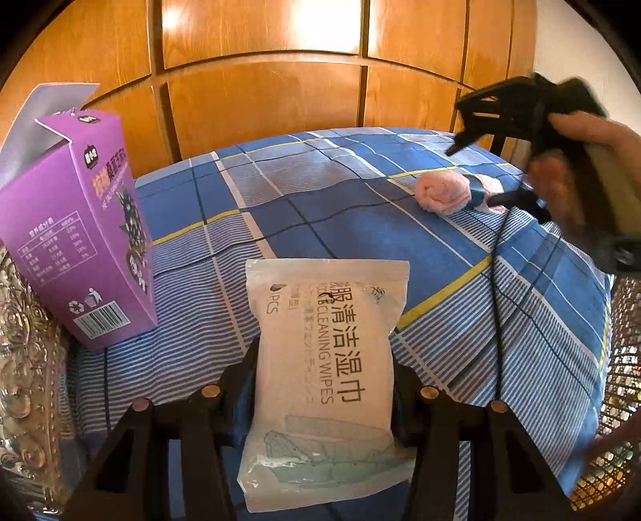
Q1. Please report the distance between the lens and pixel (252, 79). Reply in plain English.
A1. The depth is 30.1 centimetres.

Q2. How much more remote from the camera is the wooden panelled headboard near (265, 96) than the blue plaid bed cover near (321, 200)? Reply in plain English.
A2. My estimate is 11.0 centimetres.

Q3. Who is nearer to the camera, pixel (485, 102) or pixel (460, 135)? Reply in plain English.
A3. The nearer one is pixel (485, 102).

